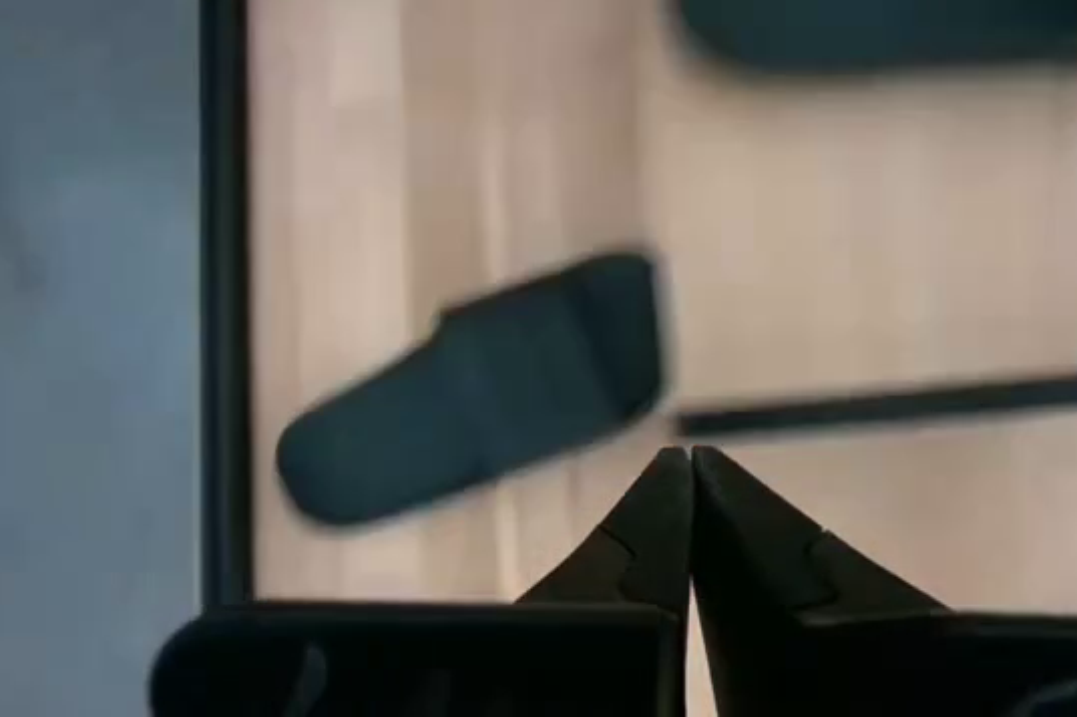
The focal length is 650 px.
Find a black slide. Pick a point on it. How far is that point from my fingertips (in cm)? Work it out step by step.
Where the fingertips would meet: at (691, 475), depth ~ 11.0 cm
Black slide: at (529, 378), depth ~ 32.2 cm
Forward = object depth - fingertip depth = 32.2 - 11.0 = 21.2 cm
Right of the fingertips ~ -6.0 cm
Down from the fingertips ~ -1.1 cm
Distance = sqrt(forward**2 + right**2 + down**2) = sqrt(21.2**2 + (-6.0)**2 + (-1.1)**2) = 22.1 cm
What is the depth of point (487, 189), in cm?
39.4
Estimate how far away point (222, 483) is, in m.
0.368
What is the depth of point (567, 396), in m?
0.324
